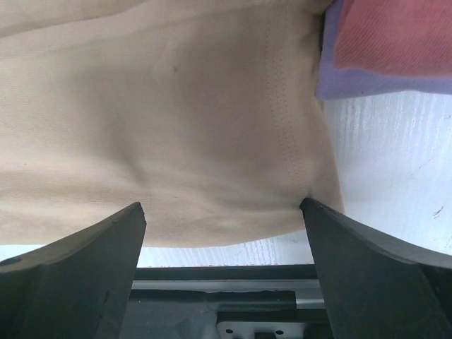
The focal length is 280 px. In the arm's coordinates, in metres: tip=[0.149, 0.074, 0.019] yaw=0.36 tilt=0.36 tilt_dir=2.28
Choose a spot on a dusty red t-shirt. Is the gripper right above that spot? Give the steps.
Dusty red t-shirt: pixel (395, 35)
Where the gripper would land: (226, 197)
Offset right in the image ≈ 0.049 m
Offset up in the image ≈ 0.086 m
Image right, in the arm's axes = (cos(yaw), sin(yaw)) = (cos(0.36), sin(0.36)) = (0.936, 0.352)
Image up, in the arm's axes = (-sin(yaw), cos(yaw)) = (-0.352, 0.936)
Move = offset right × image right + offset up × image up = 0.049 × (0.936, 0.352) + 0.086 × (-0.352, 0.936) = (0.016, 0.098) m
New position = tip + move = (0.149, 0.074) + (0.016, 0.098) = (0.165, 0.172) m
Distance to move = √(0.016² + 0.098²) = 0.099 m
Lined up (within 0.02 m)? 0.099 ≥ 0.02, so no
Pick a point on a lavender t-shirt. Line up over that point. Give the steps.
Lavender t-shirt: pixel (353, 88)
Where the gripper would land: (226, 197)
Offset right in the image ≈ 0.051 m
Offset up in the image ≈ 0.066 m
Image right, in the arm's axes = (cos(yaw), sin(yaw)) = (cos(0.36), sin(0.36)) = (0.936, 0.352)
Image up, in the arm's axes = (-sin(yaw), cos(yaw)) = (-0.352, 0.936)
Move = offset right × image right + offset up × image up = 0.051 × (0.936, 0.352) + 0.066 × (-0.352, 0.936) = (0.025, 0.080) m
New position = tip + move = (0.149, 0.074) + (0.025, 0.080) = (0.174, 0.154) m
Distance to move = √(0.025² + 0.080²) = 0.084 m
Lined up already (within 0.02 m)? 0.084 ≥ 0.02, so no
